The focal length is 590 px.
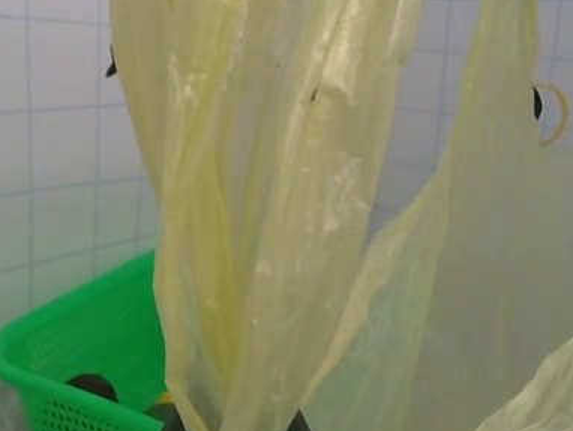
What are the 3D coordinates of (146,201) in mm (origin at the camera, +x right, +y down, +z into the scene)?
(-172, -17, 709)

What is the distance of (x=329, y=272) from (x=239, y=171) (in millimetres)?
18

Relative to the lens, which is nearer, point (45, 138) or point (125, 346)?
point (45, 138)

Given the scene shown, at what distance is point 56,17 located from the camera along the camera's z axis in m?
0.561

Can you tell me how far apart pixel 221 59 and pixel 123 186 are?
628mm

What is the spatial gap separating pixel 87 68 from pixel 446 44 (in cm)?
50.9

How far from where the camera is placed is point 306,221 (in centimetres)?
7.6

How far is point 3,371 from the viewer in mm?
443

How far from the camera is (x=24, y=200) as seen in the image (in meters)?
0.584

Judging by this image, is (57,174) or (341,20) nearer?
(341,20)

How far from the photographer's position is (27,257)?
603 millimetres

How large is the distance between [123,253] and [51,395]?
0.937 ft

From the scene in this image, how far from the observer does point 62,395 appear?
1.393 ft

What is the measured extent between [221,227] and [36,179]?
1.873ft

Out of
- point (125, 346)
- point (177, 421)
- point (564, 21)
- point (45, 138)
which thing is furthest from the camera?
point (564, 21)

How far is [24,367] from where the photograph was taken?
505mm

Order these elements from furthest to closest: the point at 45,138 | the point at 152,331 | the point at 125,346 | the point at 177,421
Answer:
the point at 152,331, the point at 125,346, the point at 45,138, the point at 177,421

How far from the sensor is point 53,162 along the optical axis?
0.599 meters

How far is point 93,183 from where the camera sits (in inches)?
25.35

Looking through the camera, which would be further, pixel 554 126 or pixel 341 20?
pixel 554 126

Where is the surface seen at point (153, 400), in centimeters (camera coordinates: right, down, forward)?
(-13.2, 18.1, 58.5)

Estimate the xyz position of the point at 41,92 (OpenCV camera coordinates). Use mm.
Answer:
(-250, -125, 569)

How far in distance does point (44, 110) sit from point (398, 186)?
1.814ft
